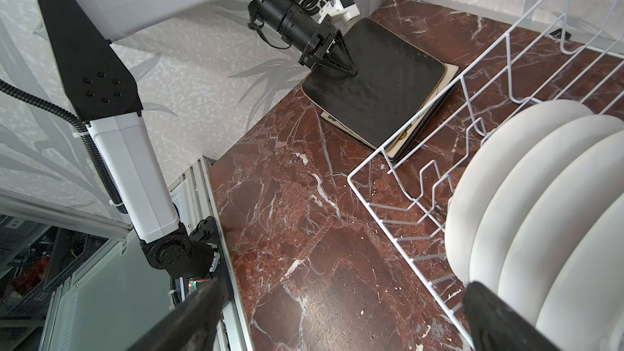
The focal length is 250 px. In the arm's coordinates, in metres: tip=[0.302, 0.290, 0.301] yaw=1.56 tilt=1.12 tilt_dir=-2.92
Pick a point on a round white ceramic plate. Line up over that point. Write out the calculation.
Round white ceramic plate: at (557, 151)
Where the gripper would land: (432, 318)
Offset right in the image ≈ 0.131 m
Offset up in the image ≈ 0.091 m
Image right, in the arm's axes = (cos(yaw), sin(yaw)) = (cos(1.56), sin(1.56)) = (0.011, 1.000)
Image up, in the arm's axes = (-sin(yaw), cos(yaw)) = (-1.000, 0.011)
Move = offset right · image right + offset up · image up = 0.131 · (0.011, 1.000) + 0.091 · (-1.000, 0.011) = (-0.090, 0.132) m
Goal = tip + move = (0.302, 0.290) + (-0.090, 0.132) = (0.212, 0.422) m
Length of the move = √((-0.090)² + 0.132²) = 0.160 m
Already lined up (within 0.02 m)? 0.160 ≥ 0.02, so no
